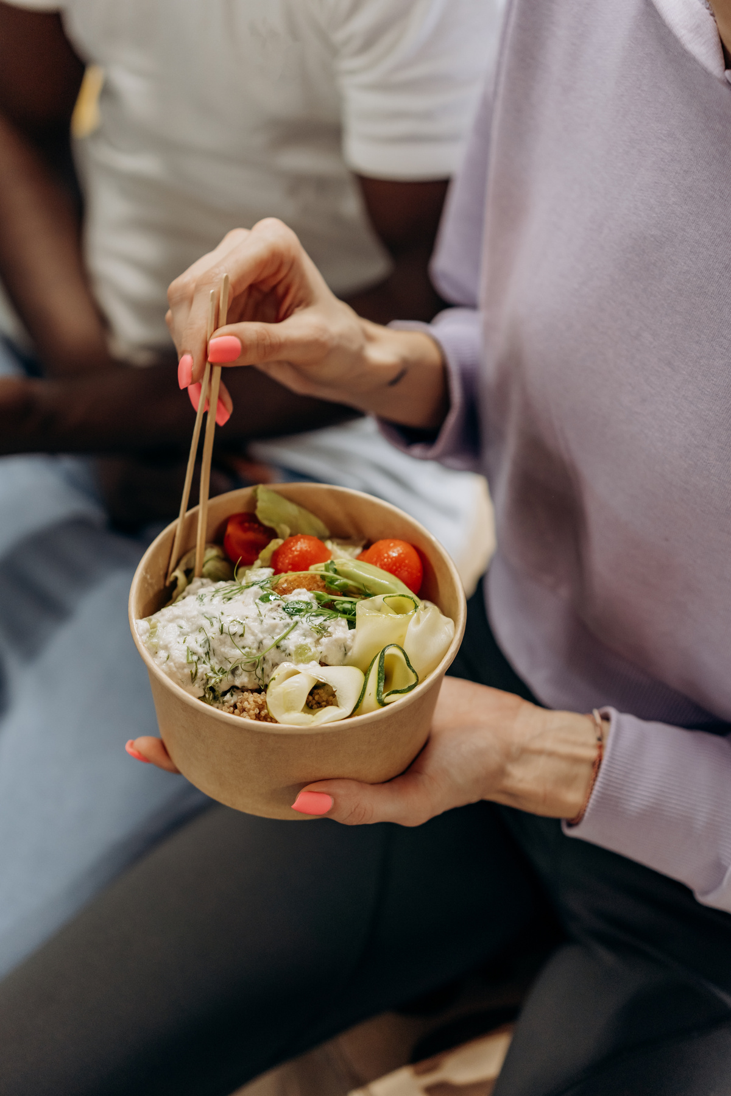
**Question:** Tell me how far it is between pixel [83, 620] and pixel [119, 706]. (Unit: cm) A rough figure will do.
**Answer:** 8 centimetres

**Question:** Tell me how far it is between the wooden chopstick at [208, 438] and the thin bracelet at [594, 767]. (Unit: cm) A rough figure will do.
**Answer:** 25 centimetres

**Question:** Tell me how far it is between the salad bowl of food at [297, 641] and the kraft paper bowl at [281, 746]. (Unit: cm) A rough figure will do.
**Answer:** 4 centimetres

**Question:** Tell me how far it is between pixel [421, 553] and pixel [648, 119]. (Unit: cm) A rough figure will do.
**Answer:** 23 centimetres

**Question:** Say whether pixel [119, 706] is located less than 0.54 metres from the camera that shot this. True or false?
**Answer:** false

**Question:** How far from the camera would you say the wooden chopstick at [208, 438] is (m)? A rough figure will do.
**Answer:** 0.45 metres

